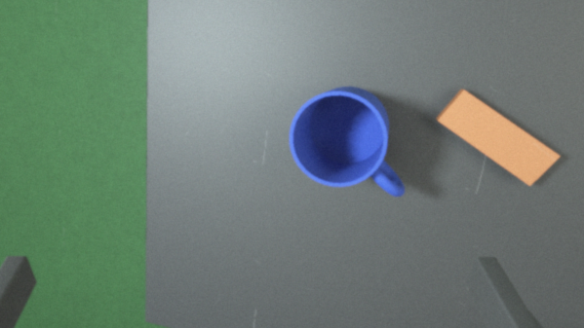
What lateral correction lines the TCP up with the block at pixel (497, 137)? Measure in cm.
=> right: 22.1
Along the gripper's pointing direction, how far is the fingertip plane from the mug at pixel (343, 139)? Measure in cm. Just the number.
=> 31.2
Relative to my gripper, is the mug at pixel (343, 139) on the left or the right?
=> right
